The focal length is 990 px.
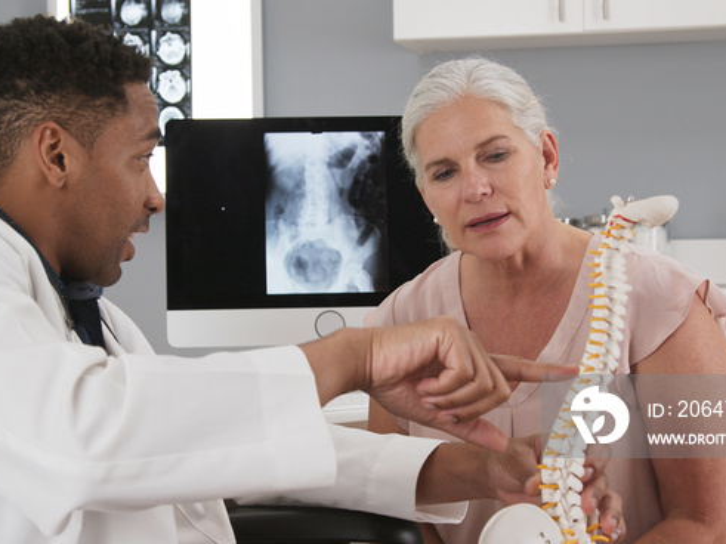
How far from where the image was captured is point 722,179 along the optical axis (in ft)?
11.3

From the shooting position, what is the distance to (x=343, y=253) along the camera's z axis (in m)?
2.10

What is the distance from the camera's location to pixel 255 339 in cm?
206

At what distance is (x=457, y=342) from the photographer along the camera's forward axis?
89cm

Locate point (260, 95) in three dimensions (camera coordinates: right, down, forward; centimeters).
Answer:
(-37, -64, 356)

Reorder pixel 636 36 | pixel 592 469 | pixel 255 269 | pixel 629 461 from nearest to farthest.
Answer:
pixel 592 469 < pixel 629 461 < pixel 255 269 < pixel 636 36

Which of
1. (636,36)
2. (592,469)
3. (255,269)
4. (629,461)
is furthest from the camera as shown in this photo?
(636,36)

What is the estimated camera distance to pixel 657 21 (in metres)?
3.07

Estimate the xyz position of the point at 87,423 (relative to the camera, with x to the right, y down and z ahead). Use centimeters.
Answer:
(-20, 11, 72)

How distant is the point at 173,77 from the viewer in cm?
350

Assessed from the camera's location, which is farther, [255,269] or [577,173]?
[577,173]

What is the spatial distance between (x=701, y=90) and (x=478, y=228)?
2325mm

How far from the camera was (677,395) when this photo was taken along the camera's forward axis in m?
1.32

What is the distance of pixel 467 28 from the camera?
10.2ft

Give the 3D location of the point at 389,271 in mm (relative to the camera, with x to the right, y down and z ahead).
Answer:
(56, -2, 2104)

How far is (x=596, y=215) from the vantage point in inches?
134

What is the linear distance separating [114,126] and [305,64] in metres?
2.57

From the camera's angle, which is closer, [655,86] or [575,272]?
[575,272]

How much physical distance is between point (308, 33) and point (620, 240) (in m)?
2.67

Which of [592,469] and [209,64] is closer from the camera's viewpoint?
[592,469]

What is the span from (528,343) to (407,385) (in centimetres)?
51

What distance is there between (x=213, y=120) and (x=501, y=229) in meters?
0.90

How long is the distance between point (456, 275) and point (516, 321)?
144 mm
